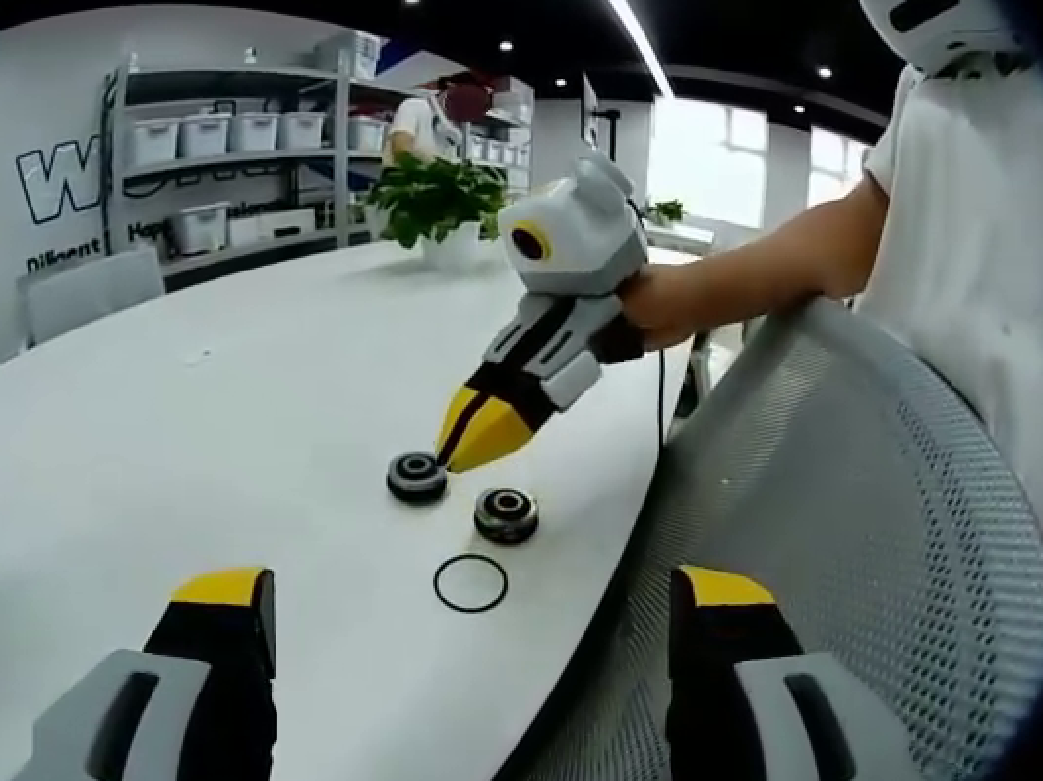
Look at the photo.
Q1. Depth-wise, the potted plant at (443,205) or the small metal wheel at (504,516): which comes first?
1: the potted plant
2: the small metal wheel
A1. 2

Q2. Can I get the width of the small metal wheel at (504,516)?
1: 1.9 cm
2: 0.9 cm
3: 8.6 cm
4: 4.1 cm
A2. 4

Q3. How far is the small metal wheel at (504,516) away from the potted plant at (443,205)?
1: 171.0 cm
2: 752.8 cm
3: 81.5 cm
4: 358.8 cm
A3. 3

